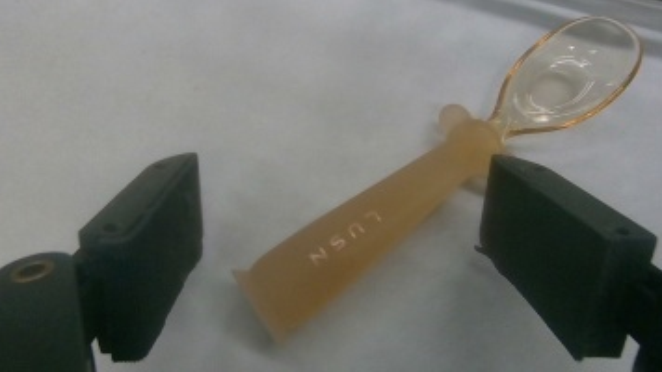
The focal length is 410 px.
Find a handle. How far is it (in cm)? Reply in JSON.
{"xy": [300, 274], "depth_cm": 9.2}
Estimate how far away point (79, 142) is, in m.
0.124
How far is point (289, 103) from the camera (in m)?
0.129
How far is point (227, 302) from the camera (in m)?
0.106
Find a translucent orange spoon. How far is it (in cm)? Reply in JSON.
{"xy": [575, 71], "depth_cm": 13.2}
